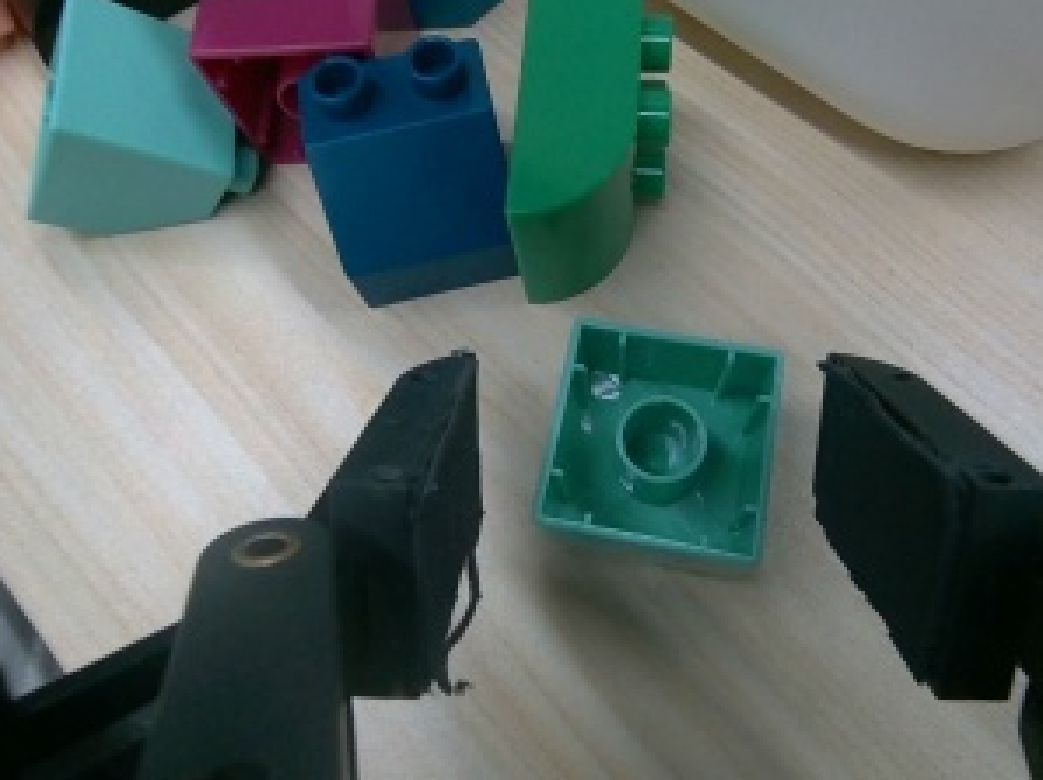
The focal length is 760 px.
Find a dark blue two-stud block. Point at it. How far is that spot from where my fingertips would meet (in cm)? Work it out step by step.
Where the fingertips would meet: pixel (643, 404), depth ≈ 11.2 cm
Dark blue two-stud block: pixel (407, 166), depth ≈ 12.5 cm
Ahead = object depth - fingertip depth = 12.5 - 11.2 = 1.3 cm
Right of the fingertips ≈ -3.8 cm
Down from the fingertips ≈ -3.8 cm
Distance = sqrt(ahead^2 + right^2 + down^2) = sqrt(1.3^2 + (-3.8)^2 + (-3.8)^2) = 5.5 cm
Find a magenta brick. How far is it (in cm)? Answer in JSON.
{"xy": [278, 36], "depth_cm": 12.8}
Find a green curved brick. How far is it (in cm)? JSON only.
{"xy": [579, 134], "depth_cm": 11.8}
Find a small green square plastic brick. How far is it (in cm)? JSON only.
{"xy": [656, 449], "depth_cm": 11.9}
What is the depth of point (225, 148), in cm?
14.3
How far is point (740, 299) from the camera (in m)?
0.141
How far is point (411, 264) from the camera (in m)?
0.132
